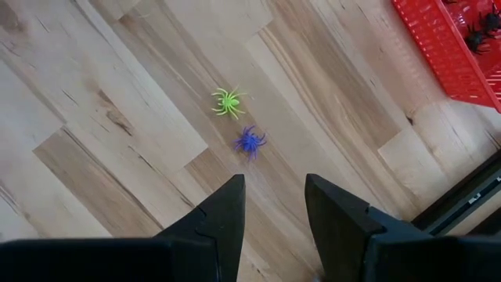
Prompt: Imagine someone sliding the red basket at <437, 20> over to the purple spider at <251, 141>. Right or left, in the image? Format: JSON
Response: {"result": "left"}

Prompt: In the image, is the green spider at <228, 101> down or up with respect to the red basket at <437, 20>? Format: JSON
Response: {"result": "down"}

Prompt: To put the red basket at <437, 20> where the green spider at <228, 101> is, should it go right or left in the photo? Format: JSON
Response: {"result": "left"}

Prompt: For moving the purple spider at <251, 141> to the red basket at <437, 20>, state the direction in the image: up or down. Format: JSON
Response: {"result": "up"}

